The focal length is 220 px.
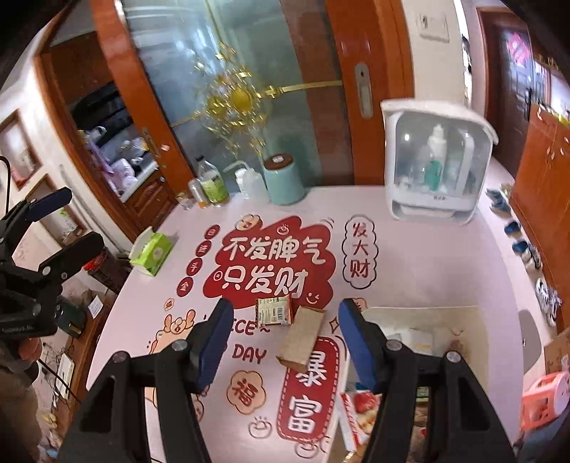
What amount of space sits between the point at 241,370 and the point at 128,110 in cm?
97.5

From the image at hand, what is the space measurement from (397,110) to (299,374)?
1.781 ft

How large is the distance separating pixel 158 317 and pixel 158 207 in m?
1.34

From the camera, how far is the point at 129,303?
552 mm

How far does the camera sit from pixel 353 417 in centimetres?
20.9

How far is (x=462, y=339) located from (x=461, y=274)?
0.16m

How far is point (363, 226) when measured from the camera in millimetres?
536

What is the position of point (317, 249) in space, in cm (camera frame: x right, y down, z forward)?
(7.9, 1.0, 52.4)

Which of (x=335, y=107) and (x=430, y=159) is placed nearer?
(x=430, y=159)

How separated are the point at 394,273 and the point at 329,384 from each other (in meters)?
0.27

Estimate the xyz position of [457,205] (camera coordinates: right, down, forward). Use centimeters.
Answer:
(40.6, -9.5, 39.1)

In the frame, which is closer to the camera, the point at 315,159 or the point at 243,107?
the point at 243,107

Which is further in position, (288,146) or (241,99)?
(288,146)

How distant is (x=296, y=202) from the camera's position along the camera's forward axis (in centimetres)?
66.1

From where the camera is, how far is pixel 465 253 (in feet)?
1.30

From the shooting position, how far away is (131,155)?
4.331 feet

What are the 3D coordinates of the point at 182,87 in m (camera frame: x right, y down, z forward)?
(-0.334, -0.514, 0.509)

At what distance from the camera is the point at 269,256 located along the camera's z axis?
0.55m

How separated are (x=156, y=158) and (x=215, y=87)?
1.438 ft

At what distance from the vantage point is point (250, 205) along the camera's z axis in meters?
0.71

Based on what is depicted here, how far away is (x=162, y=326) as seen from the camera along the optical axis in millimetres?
475

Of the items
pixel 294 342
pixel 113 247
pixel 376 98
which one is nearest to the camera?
pixel 294 342

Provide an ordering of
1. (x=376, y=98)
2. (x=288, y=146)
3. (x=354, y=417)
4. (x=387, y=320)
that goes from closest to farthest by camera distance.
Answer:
(x=354, y=417), (x=387, y=320), (x=376, y=98), (x=288, y=146)
